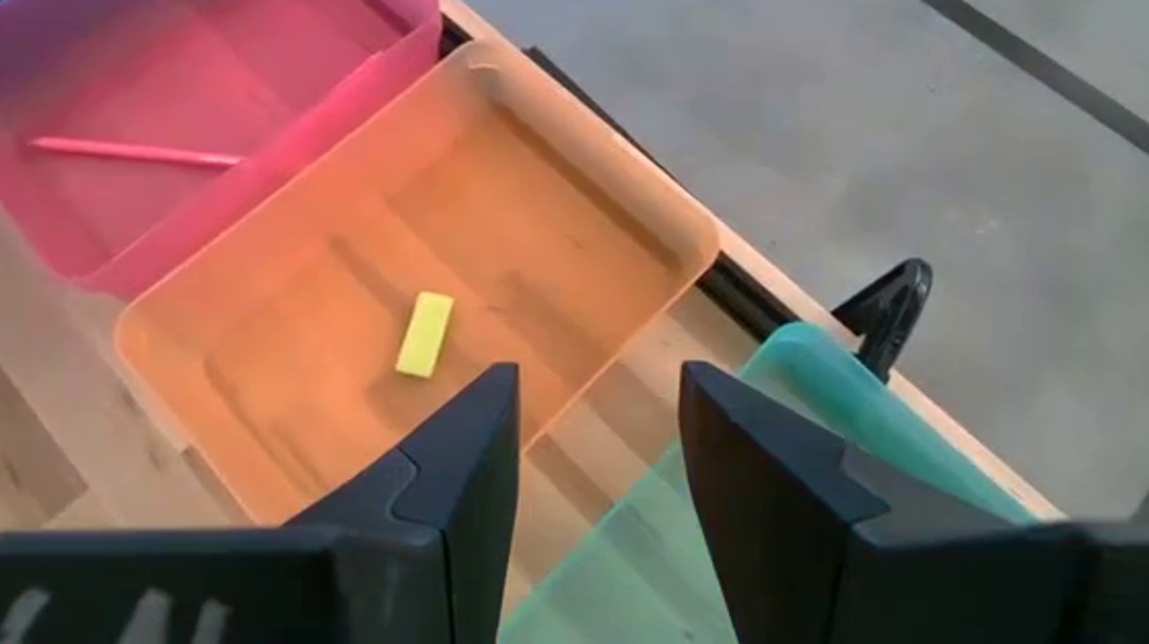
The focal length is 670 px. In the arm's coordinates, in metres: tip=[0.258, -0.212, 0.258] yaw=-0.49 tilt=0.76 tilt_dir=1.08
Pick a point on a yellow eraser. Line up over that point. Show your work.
Yellow eraser: at (423, 336)
Spot straight below the gripper: (565, 505)
Error right in the image ≈ -0.080 m
Error up in the image ≈ 0.090 m
Image right, in the arm's axes = (cos(yaw), sin(yaw)) = (cos(-0.49), sin(-0.49)) = (0.882, -0.471)
Image up, in the arm's axes = (-sin(yaw), cos(yaw)) = (0.471, 0.882)
Move = error right * image right + error up * image up = -0.080 * (0.882, -0.471) + 0.090 * (0.471, 0.882) = (-0.028, 0.117) m
Target = tip + move = (0.258, -0.212) + (-0.028, 0.117) = (0.230, -0.095) m
Length of the move = sqrt((-0.028)^2 + 0.117^2) = 0.120 m
Lined up already (within 0.02 m)? 0.120 >= 0.02, so no
